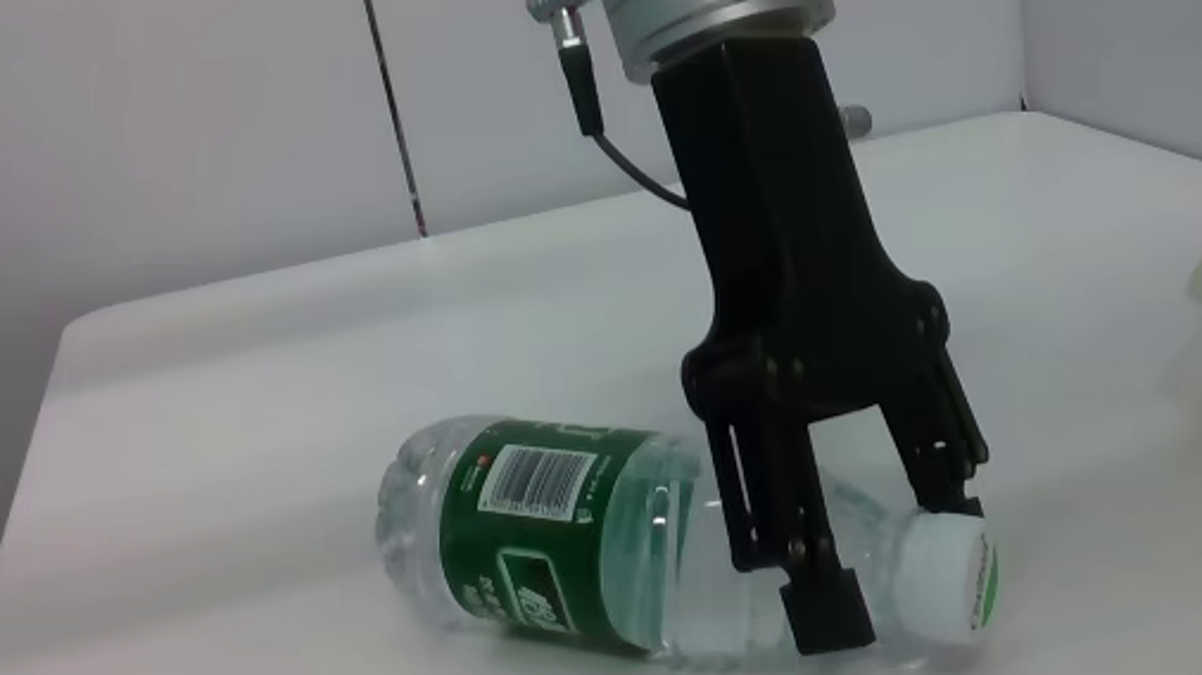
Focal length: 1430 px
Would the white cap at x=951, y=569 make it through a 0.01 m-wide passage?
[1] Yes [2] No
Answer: 2
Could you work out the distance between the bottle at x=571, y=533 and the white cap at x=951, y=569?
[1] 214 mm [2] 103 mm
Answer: 2
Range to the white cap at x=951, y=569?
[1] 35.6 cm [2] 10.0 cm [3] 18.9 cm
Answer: 1
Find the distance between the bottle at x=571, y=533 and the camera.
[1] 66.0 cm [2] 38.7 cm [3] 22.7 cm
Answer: 2
